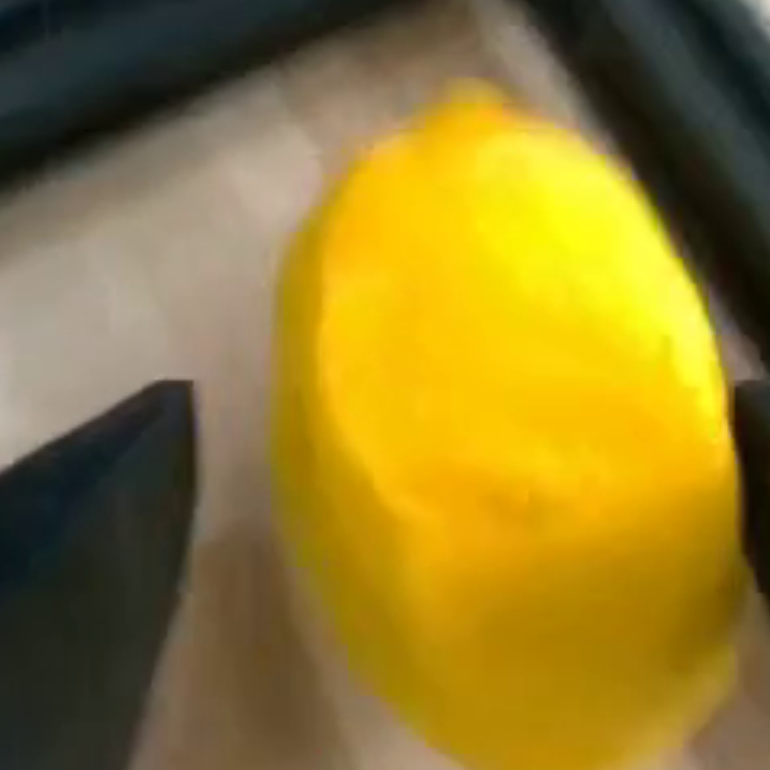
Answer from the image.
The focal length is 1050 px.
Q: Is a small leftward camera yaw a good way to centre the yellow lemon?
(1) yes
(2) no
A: (2) no
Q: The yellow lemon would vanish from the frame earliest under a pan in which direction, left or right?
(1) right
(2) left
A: (2) left
